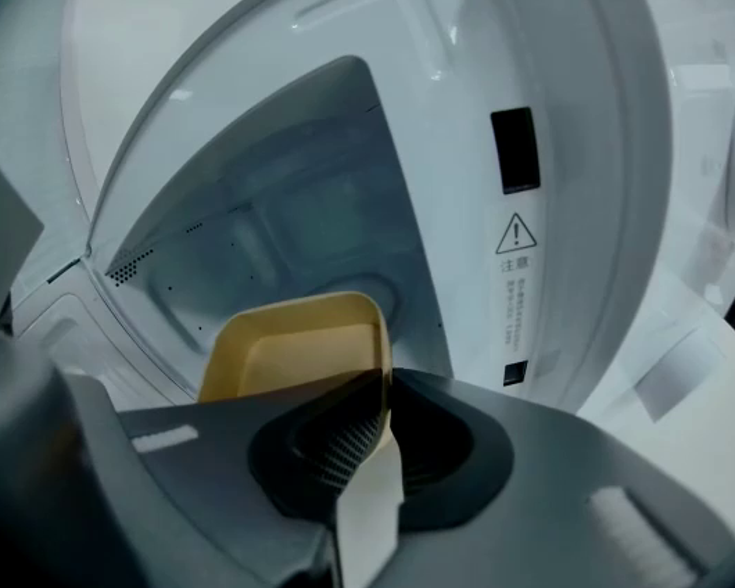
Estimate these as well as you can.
nearer item, the open white microwave located at [282, 218] vs point [450, 286] ... Point [450, 286].
sensor-to-point [303, 253] distance ... 363 mm.
point [527, 372] or point [319, 258] in front ... Point [527, 372].
point [205, 237] observed depth ... 257 mm.
nearer the camera, point [236, 343] or point [308, 240] ... Point [236, 343].
line length the open white microwave located at [282, 218] to point [236, 343] ... 234 mm.
